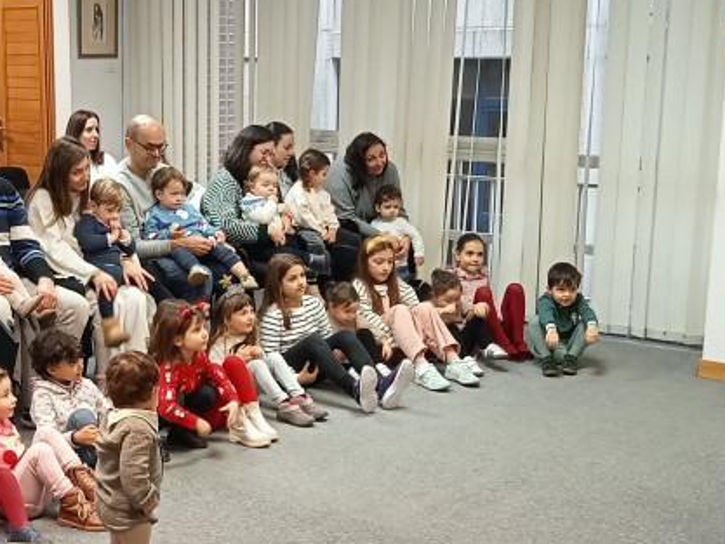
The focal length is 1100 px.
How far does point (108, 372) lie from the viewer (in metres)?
3.02

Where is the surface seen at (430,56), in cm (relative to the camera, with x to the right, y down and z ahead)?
(40, -129, 672)

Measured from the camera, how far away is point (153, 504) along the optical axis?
2873mm

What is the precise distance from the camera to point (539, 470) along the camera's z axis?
4.39 metres

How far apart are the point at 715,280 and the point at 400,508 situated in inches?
98.3

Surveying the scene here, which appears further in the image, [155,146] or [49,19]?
[49,19]

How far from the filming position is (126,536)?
9.66 ft

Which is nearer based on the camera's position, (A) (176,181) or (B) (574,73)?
(A) (176,181)

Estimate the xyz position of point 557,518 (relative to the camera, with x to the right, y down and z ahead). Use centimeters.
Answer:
(64, 83, 393)

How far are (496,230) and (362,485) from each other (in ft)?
9.67

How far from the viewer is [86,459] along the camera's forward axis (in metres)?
3.86

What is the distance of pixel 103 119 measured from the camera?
7923 millimetres

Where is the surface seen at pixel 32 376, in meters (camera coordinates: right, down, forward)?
(-1.38, 0.44, 4.50)

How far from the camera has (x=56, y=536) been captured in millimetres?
3523

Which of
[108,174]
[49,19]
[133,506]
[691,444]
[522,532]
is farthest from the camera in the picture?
[49,19]

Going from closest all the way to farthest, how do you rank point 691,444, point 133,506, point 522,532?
point 133,506 → point 522,532 → point 691,444

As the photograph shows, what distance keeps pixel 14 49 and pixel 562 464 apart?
5267 mm

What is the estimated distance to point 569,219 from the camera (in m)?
6.49

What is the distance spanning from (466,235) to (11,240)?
8.30 feet

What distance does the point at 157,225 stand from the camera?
530 centimetres

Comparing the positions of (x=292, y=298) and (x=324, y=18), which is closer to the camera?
(x=292, y=298)

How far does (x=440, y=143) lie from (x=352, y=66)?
766 millimetres

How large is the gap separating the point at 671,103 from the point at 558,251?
1.01 meters
